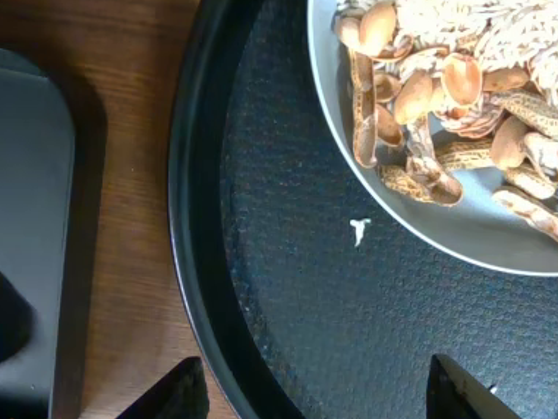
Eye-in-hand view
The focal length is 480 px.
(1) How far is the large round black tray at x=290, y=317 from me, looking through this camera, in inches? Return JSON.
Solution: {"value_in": 8.3}
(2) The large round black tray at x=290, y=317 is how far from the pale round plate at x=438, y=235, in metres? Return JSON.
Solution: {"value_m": 0.075}
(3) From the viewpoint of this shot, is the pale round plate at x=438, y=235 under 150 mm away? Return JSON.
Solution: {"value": false}
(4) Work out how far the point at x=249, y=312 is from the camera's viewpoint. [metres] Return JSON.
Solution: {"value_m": 0.213}
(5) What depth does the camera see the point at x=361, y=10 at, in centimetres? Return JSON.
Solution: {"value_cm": 17.8}
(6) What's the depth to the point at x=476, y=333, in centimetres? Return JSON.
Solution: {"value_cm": 20.5}
